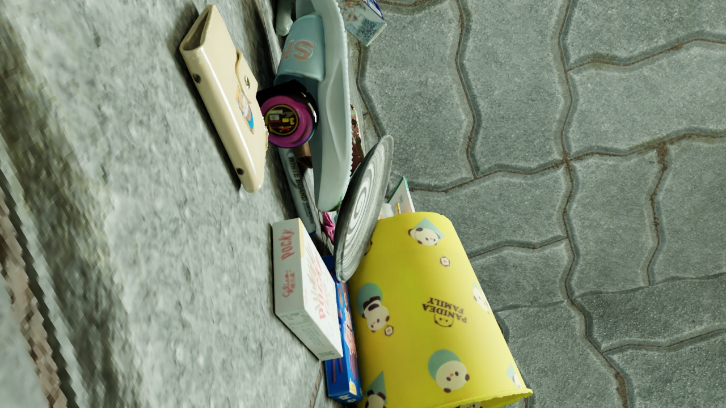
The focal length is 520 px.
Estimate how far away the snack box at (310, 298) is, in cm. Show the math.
Edges: (298, 218), (314, 354)
True size ≈ 13.1 cm
Size in pixels = √((314 − 298)² + (354 − 218)²) = 137 px
Distance from the camera = focal length × true size ÷ size in pixels = 520 × 13.1 ÷ 137 = 49.7 cm
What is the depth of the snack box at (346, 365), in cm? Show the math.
Edges: (330, 255), (345, 403)
True size ≈ 17.4 cm
Size in pixels = √((345 − 330)² + (403 − 255)²) = 149 px
Distance from the camera = focal length × true size ÷ size in pixels = 520 × 17.4 ÷ 149 = 60.7 cm
